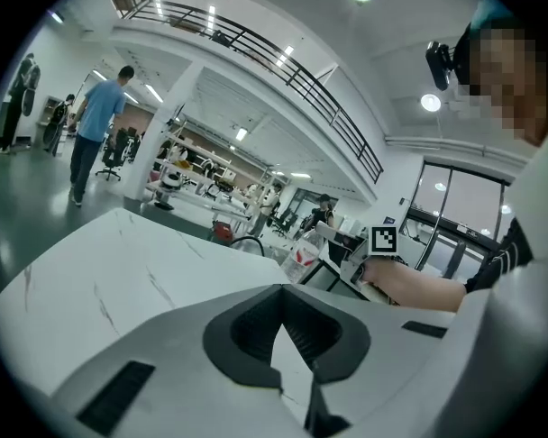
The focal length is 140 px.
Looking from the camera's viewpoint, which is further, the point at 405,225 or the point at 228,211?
the point at 405,225

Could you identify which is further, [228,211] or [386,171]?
[386,171]

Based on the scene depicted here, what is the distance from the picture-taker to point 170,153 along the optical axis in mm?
2069

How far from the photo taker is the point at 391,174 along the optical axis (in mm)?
3393

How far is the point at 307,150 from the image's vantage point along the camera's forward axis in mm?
3235

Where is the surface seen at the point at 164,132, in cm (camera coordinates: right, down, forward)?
(-160.9, -125.0, 149.6)

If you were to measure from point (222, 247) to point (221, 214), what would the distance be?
195.4 cm

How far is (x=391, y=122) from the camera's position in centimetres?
300.7

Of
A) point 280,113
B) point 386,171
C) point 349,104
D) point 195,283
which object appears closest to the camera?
point 195,283

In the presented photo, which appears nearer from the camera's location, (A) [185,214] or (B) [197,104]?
(A) [185,214]

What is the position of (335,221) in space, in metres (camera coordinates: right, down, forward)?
(2.051, 0.076, 4.282)

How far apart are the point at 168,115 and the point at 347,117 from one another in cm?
362.5

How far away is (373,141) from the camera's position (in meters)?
3.27

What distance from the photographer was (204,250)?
1.464 ft

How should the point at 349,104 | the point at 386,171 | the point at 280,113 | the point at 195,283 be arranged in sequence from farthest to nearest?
the point at 386,171 > the point at 349,104 > the point at 280,113 > the point at 195,283

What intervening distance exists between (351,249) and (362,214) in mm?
4511

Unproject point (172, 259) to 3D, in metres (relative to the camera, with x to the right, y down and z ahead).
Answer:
(-0.279, 0.110, 0.321)

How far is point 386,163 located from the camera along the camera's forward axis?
3.61 meters

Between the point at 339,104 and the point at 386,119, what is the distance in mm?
2223

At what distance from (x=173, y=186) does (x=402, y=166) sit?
5861 mm

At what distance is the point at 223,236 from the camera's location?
148.8 cm

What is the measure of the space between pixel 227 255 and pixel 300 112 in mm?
2666

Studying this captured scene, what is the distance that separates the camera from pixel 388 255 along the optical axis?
0.754ft
